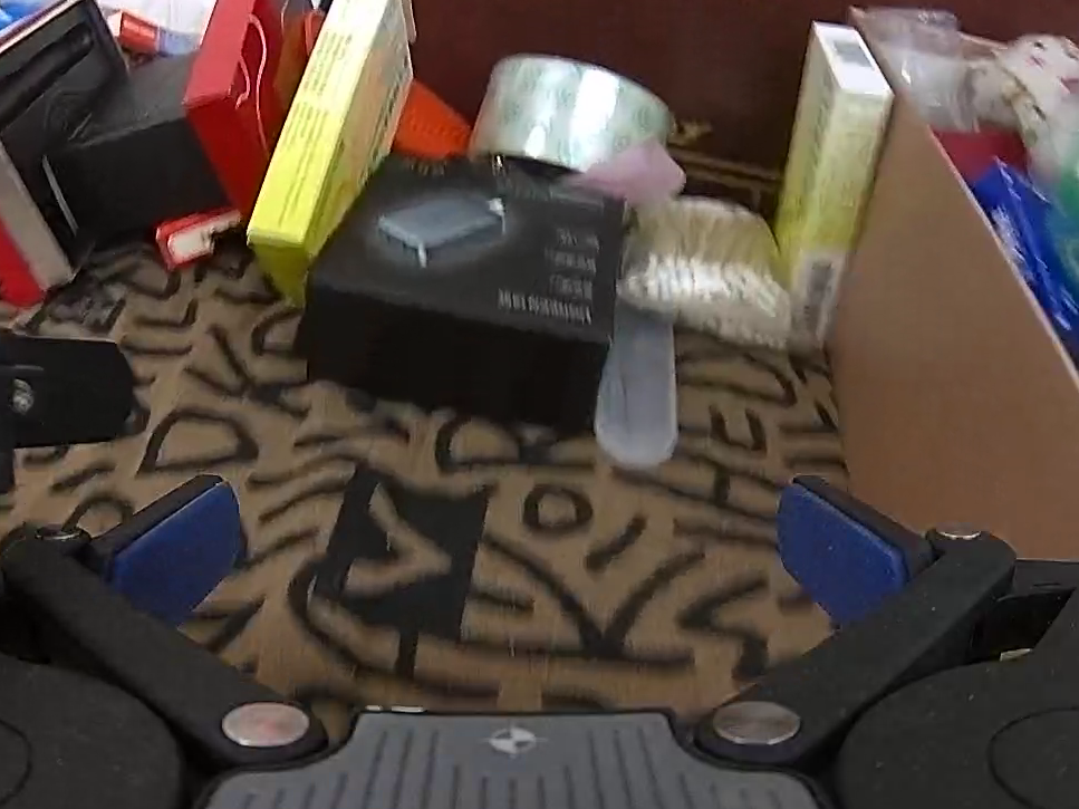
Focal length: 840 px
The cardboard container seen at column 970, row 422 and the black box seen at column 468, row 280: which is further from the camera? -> The more distant is the black box.
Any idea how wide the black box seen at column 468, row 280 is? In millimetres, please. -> I'd put it at 99 millimetres.
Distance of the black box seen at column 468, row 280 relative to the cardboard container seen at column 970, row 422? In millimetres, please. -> 162 millimetres
